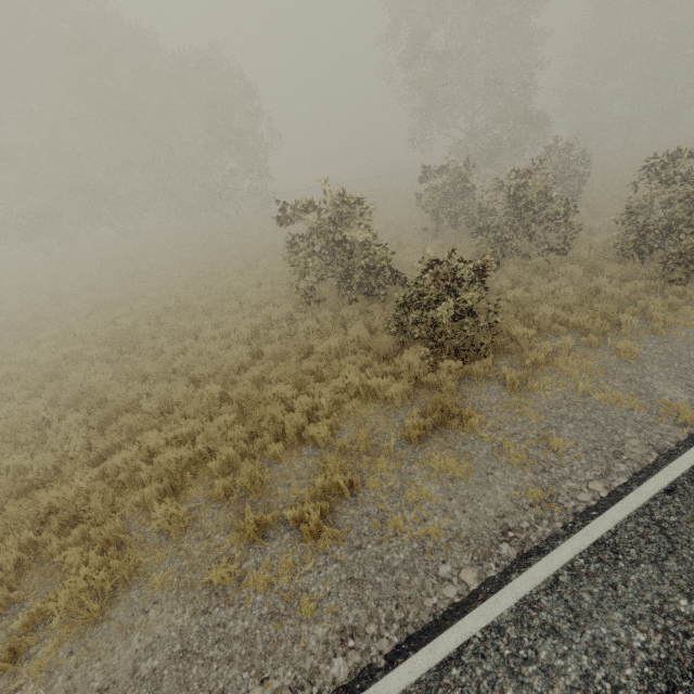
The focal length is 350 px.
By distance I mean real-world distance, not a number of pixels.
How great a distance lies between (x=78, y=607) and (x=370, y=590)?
349cm

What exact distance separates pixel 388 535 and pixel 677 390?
19.5ft

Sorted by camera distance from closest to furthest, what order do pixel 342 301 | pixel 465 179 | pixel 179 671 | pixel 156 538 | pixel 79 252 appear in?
pixel 179 671
pixel 156 538
pixel 342 301
pixel 465 179
pixel 79 252

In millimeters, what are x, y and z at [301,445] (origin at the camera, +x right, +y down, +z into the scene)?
(-846, 1845, 6523)

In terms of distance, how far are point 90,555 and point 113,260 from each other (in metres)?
22.2

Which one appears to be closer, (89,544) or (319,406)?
(89,544)

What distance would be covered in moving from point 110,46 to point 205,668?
32479 mm

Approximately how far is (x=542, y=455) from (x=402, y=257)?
400 inches

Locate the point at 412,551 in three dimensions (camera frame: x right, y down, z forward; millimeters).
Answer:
(852, 2653, 4504)

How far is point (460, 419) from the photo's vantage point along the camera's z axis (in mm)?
6453

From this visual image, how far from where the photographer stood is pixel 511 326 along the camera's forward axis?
8102 mm

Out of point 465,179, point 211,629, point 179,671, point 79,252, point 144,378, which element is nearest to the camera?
point 179,671

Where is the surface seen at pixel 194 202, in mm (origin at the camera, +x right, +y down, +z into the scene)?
(-12994, -12346, 29594)

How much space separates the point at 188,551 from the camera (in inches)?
194

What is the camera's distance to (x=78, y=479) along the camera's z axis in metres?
6.01

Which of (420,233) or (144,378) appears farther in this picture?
(420,233)

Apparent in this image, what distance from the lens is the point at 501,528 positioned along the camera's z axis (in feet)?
15.1

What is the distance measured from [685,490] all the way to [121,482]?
8.67m

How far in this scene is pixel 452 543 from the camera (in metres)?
4.52

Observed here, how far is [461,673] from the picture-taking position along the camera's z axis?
130 inches

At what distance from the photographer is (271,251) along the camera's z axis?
18516mm

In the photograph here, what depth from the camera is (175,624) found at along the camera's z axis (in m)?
4.14
